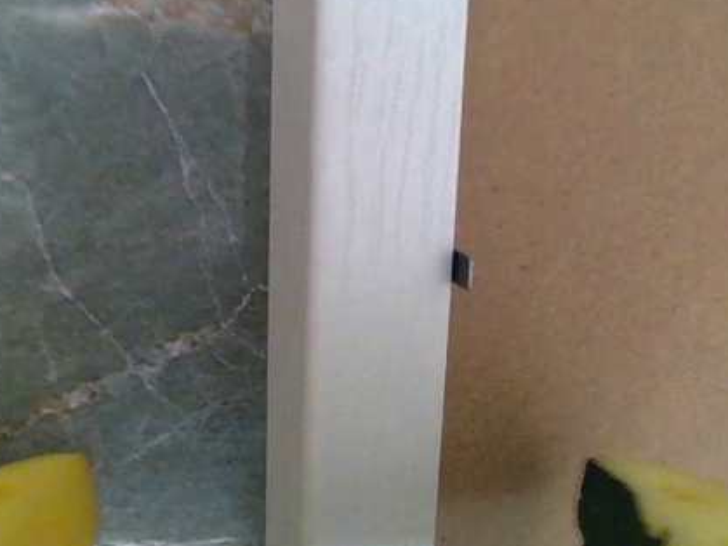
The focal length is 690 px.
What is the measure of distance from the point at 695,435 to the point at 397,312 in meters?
0.082

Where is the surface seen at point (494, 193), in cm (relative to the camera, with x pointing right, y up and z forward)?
(2.1, 1.3, 11.2)

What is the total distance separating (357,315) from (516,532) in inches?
2.63

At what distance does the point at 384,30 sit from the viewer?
0.080 metres

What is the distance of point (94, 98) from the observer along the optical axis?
3.53 inches

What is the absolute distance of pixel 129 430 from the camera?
102mm

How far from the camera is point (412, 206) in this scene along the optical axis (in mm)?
86

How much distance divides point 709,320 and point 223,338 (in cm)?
9.2

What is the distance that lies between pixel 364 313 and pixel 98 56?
0.049m

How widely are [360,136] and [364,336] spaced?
2.5cm

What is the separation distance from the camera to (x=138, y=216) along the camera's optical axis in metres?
0.095

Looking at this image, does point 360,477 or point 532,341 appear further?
point 532,341

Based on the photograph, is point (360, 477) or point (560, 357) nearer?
point (360, 477)

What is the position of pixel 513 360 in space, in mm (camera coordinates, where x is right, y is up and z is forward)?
(26, -15, 121)

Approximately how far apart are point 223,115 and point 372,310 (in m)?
0.035

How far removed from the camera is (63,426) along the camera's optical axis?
0.323ft

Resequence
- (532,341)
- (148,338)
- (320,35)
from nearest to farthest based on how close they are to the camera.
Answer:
(320,35), (148,338), (532,341)

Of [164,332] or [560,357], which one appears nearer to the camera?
[164,332]

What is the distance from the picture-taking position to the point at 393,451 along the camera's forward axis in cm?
9.3

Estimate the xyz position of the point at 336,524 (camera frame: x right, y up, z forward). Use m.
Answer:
(-0.004, -0.034, 0.093)

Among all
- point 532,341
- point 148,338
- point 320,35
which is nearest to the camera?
point 320,35

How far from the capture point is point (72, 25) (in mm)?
87

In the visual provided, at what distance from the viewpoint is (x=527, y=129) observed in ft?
0.366
